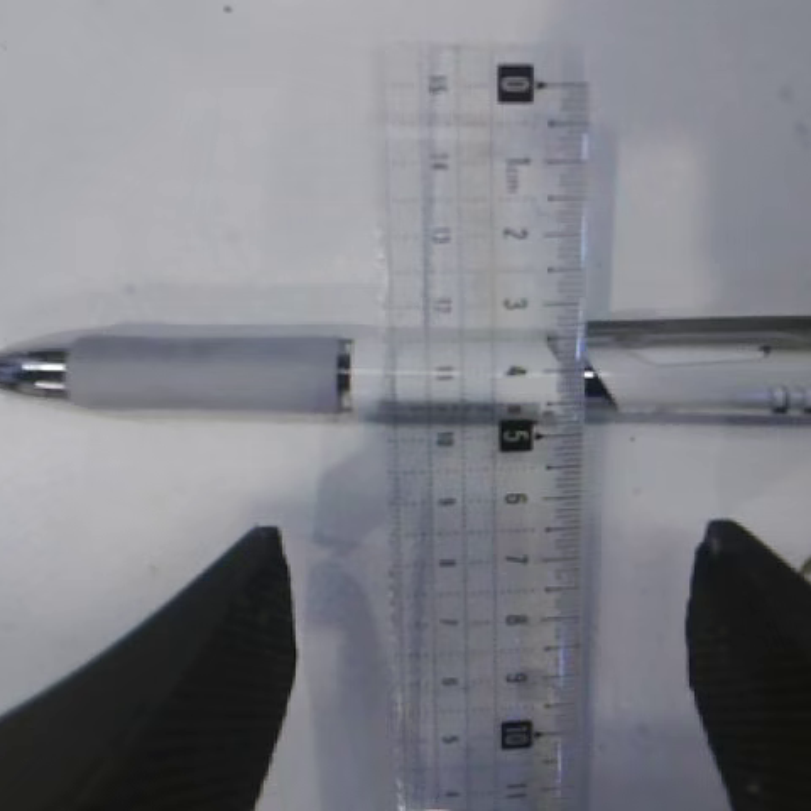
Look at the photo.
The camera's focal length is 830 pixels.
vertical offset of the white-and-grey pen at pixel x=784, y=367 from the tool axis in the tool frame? 0.8 in up
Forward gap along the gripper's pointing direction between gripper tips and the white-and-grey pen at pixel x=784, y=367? around 0.6 in
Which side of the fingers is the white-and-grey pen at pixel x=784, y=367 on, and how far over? 1.8 in to the right
